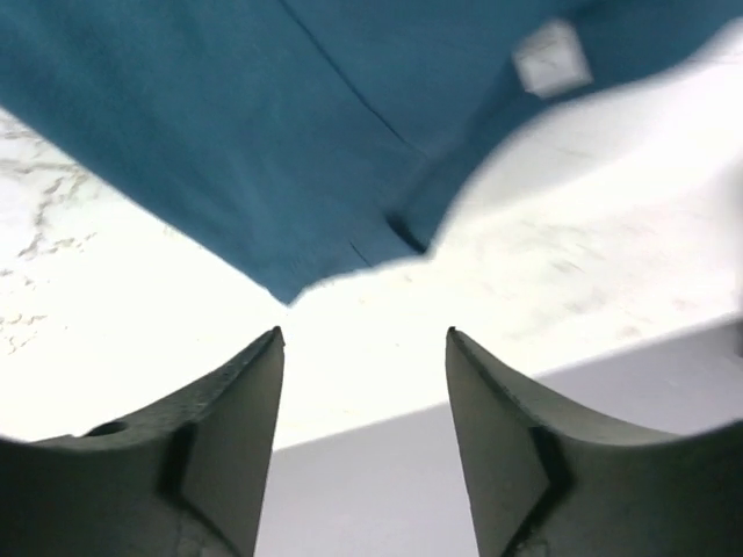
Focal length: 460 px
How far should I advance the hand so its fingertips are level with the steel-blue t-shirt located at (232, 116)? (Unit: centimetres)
4.7 cm

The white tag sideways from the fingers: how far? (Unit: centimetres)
right by 5.9 cm

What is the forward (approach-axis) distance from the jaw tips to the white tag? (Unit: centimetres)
6.1 cm

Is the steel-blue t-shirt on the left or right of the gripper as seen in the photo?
left

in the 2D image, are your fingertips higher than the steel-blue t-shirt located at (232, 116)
no

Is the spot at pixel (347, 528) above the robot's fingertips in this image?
no

